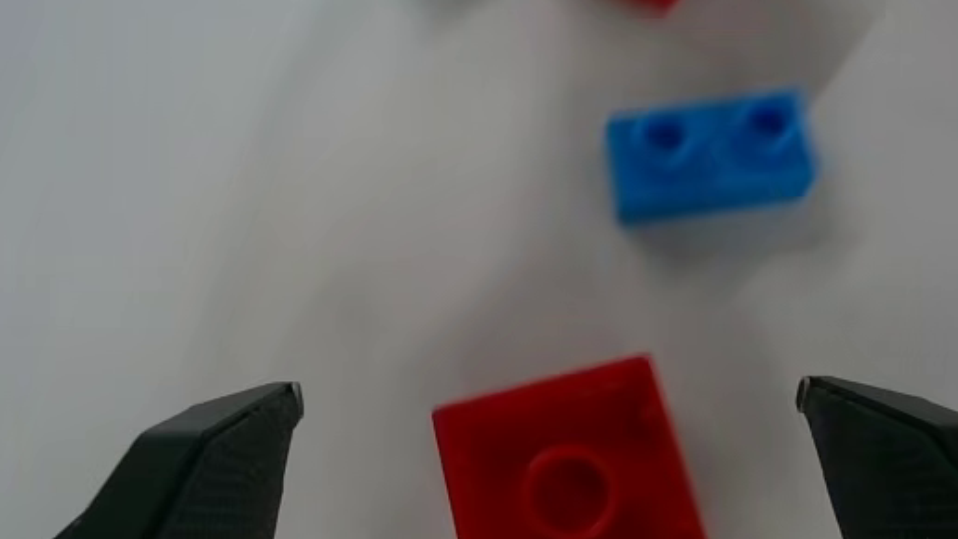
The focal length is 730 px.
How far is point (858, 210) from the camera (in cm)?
14.1
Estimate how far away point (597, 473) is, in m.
0.114
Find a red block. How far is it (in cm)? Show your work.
Pixel: (556, 465)
Edge pixels: (456, 526), (684, 467)
Apparent span = √((684 - 456)² + (526 - 467)²) = 236 px
Real span ≈ 3.4 cm
Depth = focal length × real span / apparent span = 730 × 3.4 / 236 = 10.5 cm
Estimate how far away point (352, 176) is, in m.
0.159
